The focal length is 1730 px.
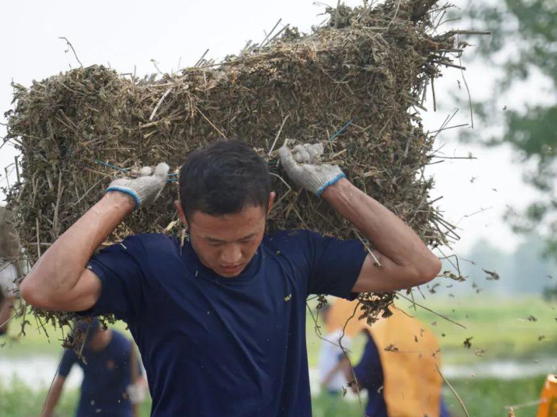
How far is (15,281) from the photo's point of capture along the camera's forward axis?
7.80 m

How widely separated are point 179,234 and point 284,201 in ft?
2.12

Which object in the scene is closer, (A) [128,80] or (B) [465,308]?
(A) [128,80]

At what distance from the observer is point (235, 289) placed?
7060 millimetres

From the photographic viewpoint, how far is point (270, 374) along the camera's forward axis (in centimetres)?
711

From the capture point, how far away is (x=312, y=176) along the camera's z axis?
759cm

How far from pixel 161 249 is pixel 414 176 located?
169 cm

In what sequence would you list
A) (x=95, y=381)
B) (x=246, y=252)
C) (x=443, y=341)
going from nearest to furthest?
(x=246, y=252), (x=95, y=381), (x=443, y=341)

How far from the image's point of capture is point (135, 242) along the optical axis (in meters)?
7.14

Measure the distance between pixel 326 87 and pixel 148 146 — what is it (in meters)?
0.94

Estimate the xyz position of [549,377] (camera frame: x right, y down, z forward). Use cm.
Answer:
(203, 126, 1288)

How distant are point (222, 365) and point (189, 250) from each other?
57 centimetres

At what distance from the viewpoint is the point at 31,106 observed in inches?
295

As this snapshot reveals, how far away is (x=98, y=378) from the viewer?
15.3 m

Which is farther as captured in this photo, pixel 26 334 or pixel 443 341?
pixel 443 341

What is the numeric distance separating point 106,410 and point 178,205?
8783 millimetres

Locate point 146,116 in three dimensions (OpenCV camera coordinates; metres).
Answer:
(-0.60, -0.42, 7.90)

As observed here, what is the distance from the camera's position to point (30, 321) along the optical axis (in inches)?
337

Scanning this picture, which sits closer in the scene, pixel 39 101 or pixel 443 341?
pixel 39 101

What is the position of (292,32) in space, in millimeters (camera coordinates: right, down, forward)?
(71, -924, 9059)

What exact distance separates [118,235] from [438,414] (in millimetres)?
6205

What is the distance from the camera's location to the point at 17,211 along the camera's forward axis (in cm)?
782

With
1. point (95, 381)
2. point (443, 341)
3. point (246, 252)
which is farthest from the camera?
point (443, 341)
